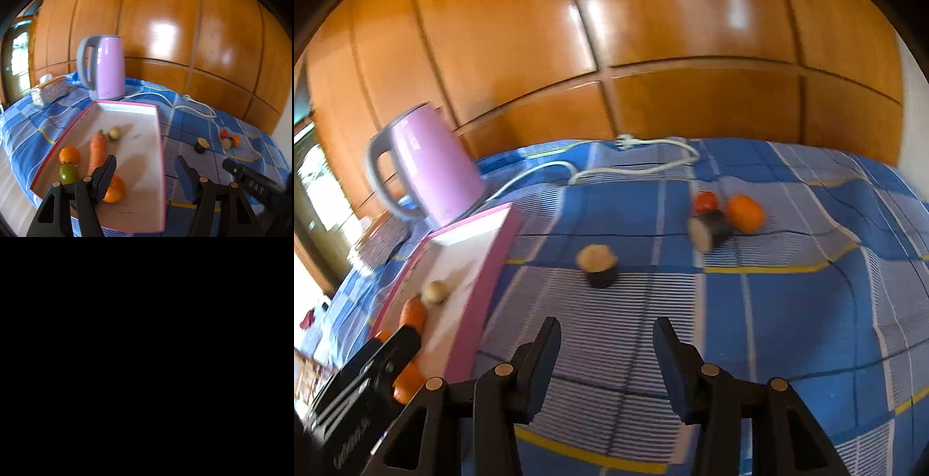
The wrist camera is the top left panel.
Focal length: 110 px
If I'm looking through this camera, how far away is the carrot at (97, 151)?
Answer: 16.7 centimetres.
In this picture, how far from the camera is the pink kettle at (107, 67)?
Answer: 31.1 centimetres.
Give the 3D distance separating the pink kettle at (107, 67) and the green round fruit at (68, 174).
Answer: 32.0 centimetres.
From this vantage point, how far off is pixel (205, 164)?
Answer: 20.4 centimetres.
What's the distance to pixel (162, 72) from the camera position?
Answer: 47.7 centimetres.
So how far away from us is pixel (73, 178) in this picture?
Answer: 12.2 centimetres.
